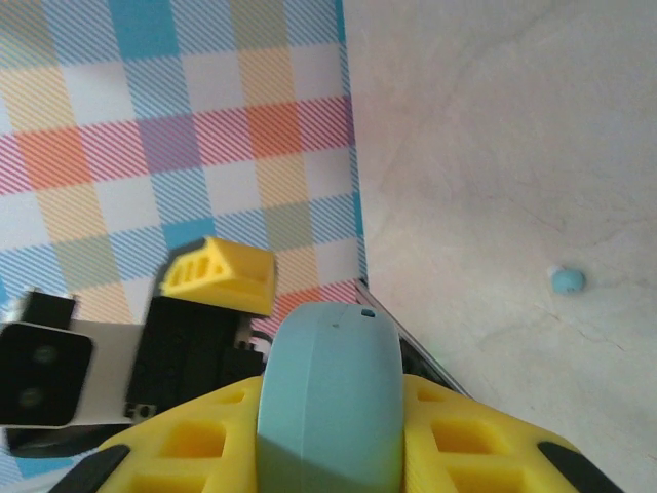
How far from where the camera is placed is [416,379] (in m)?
0.087

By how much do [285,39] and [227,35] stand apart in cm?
9.5

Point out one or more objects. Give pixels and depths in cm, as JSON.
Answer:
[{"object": "blue charging case", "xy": [329, 401], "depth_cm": 7.1}]

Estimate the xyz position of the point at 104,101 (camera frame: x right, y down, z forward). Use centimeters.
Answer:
(-34.1, -22.8, 62.2)

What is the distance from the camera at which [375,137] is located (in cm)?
57.5

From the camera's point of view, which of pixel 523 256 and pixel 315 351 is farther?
pixel 523 256

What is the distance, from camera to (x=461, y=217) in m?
0.400

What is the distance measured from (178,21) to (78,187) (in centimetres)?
30.6

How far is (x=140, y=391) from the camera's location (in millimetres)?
202

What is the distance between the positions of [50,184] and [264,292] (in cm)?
62.0

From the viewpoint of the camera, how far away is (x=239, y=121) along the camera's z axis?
26.75 inches

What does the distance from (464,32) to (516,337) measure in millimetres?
266

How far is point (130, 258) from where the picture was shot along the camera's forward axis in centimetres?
69.3

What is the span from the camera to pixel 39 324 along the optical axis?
18.7 centimetres

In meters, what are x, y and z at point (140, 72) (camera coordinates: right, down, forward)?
(-0.286, -0.274, 0.624)

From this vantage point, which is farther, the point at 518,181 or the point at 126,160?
the point at 126,160

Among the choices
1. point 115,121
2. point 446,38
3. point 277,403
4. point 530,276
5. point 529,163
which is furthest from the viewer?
point 115,121

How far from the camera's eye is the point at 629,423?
0.838ft
